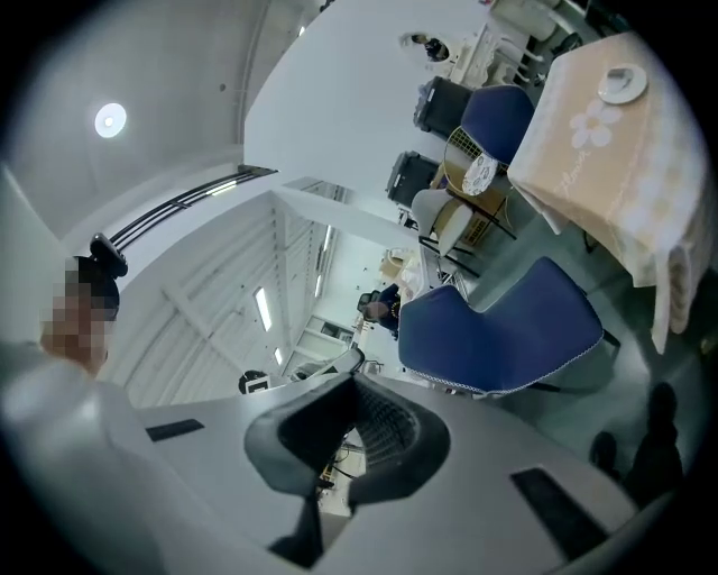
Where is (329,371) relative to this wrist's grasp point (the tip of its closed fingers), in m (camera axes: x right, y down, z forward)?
(-0.024, 0.046, 0.093)

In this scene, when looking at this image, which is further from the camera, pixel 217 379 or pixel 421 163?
pixel 217 379

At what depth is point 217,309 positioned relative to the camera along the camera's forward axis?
1.841 meters

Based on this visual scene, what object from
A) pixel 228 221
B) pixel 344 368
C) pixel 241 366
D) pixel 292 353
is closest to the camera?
pixel 344 368

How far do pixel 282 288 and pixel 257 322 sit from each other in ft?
2.995

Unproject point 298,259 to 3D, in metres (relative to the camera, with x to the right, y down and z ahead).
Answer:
(-1.351, -0.779, 4.009)

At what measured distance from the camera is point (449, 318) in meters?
0.595

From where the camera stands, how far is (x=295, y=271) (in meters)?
4.068

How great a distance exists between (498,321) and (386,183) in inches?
89.34

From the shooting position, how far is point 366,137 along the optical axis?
5.810 feet

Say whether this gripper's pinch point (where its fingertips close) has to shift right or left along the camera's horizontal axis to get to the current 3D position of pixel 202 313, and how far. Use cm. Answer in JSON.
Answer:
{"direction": "left", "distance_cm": 177.3}

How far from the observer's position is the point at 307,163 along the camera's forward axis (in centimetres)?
218.6

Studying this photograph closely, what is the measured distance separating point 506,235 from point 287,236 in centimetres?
290.8

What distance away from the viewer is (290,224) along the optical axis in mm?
2701

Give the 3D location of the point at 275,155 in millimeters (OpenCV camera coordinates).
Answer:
(-1276, -2212, 2168)

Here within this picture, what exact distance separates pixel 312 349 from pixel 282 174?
4.337 meters

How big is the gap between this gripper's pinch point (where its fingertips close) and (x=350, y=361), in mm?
104

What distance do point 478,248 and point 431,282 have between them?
686 mm

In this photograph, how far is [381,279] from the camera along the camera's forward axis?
542.2 cm

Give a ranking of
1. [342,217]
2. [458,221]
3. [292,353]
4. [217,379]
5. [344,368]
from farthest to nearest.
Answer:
[292,353] > [217,379] > [342,217] > [458,221] > [344,368]

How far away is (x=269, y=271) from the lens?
2912 mm

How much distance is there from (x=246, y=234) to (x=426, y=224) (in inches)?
85.73

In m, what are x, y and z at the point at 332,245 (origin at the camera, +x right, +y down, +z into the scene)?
(-0.655, -1.413, 5.039)

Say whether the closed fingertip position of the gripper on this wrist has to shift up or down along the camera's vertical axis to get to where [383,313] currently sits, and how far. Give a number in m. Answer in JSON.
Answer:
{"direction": "down", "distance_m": 0.197}

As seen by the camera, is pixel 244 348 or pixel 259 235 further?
pixel 244 348

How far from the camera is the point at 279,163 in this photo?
7.395 ft
